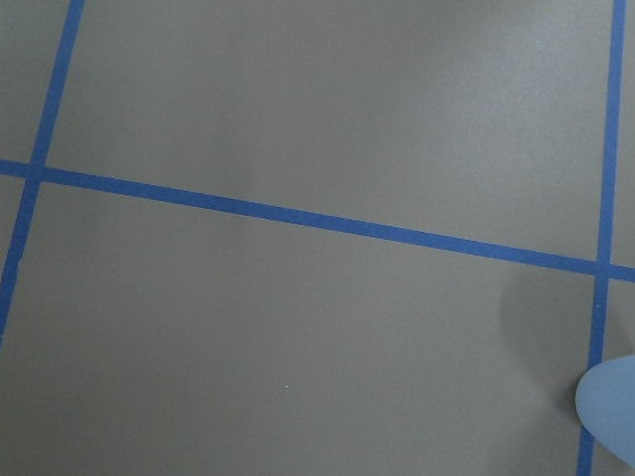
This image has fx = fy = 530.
The depth of the spot at pixel 140,267 is 0.36 metres.
Measured in 3D, the distance from the spot at pixel 183,245 to the spot at pixel 192,419 is 0.12 metres.
The real-world distance between the spot at pixel 253,75 and the spot at pixel 140,267 is approximately 0.16 metres.
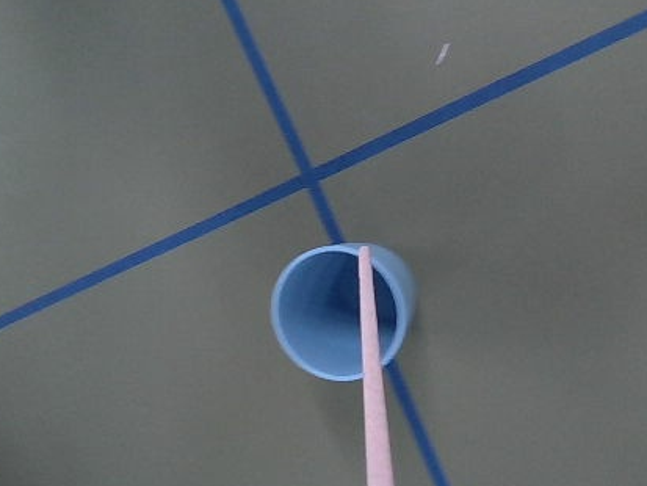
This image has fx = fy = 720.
The depth of the spot at pixel 171,126 is 0.55 metres.
Measured in 3D, the distance from the spot at pixel 393,345 to the spot at pixel 171,126 is 0.25 metres.
The real-world distance between the spot at pixel 450,373 and the spot at pixel 334,295 is approximately 0.10 metres.
